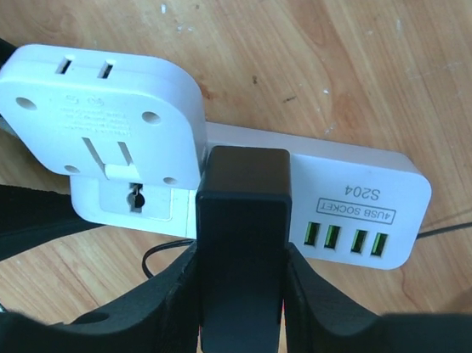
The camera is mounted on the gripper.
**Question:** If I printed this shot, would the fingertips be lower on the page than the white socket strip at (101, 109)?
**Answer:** Yes.

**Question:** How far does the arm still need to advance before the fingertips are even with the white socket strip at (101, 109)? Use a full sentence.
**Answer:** In the gripper's forward direction, the gap from the tips to the white socket strip at (101, 109) measures 0.012 m.

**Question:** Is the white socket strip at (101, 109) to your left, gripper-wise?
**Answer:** Yes

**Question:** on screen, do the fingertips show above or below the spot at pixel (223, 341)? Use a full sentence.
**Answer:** In the frame, the fingertips are above the spot at pixel (223, 341).

